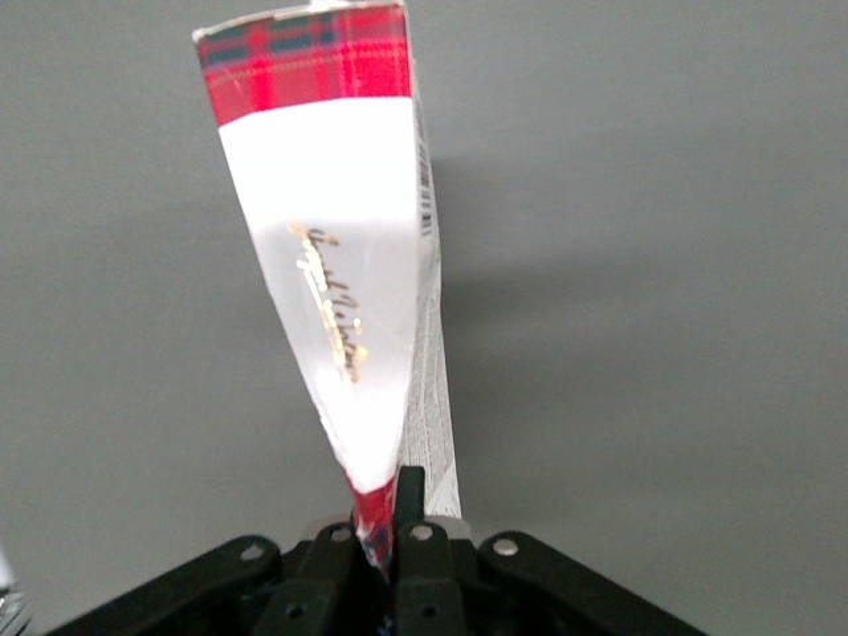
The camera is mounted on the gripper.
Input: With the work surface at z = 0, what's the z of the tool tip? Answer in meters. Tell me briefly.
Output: The tool tip's height over the work surface is 0.162 m.
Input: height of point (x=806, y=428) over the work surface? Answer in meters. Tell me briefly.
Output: Point (x=806, y=428) is 0.000 m above the work surface.
